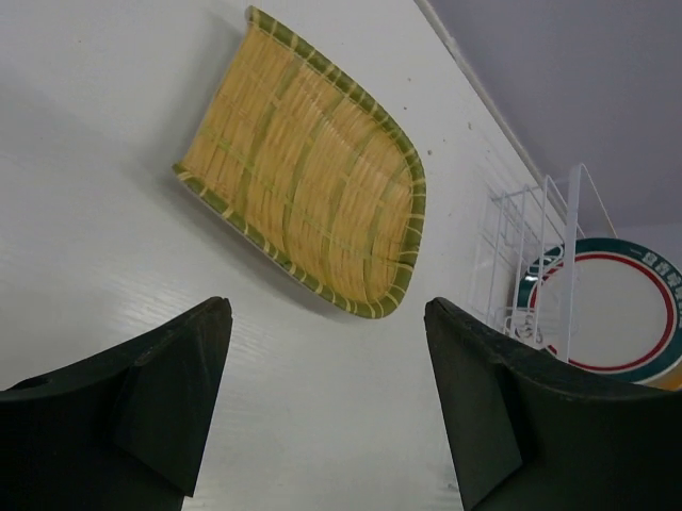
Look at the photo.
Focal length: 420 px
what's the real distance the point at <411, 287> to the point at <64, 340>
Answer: 29.3 cm
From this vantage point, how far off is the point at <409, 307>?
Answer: 40.4 cm
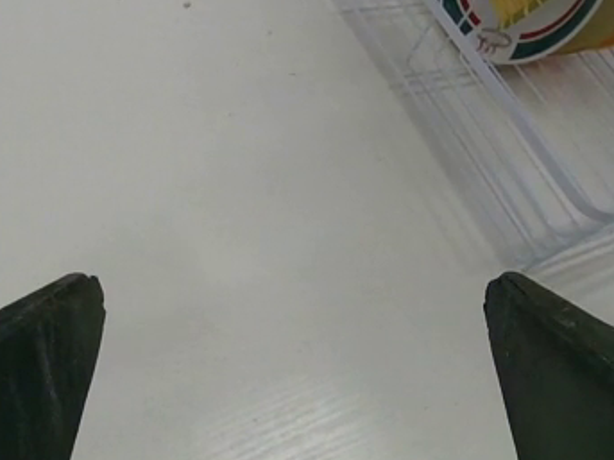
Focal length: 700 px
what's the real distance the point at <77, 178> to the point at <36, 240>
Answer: 5.6 cm
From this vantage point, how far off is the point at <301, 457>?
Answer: 41.4 cm
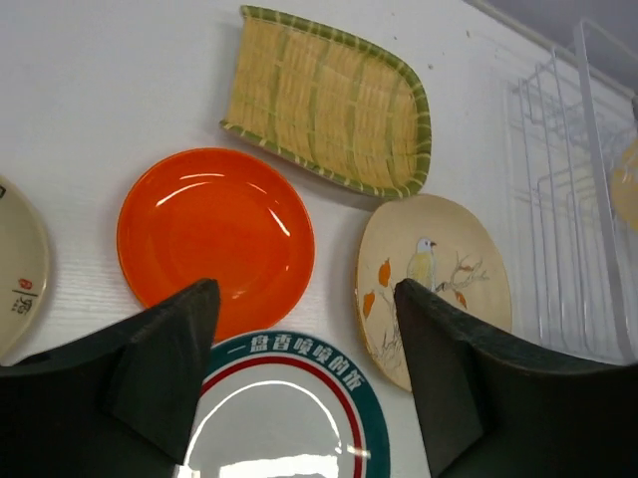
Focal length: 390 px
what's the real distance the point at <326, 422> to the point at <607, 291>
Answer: 47.9 cm
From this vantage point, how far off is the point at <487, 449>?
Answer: 7.1 cm
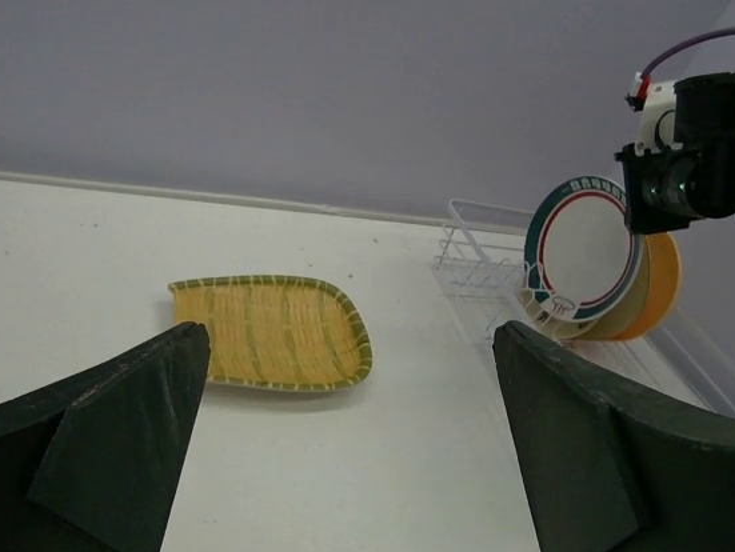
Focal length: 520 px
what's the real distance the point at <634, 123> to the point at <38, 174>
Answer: 97.4 cm
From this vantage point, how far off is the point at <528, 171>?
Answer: 95.4 cm
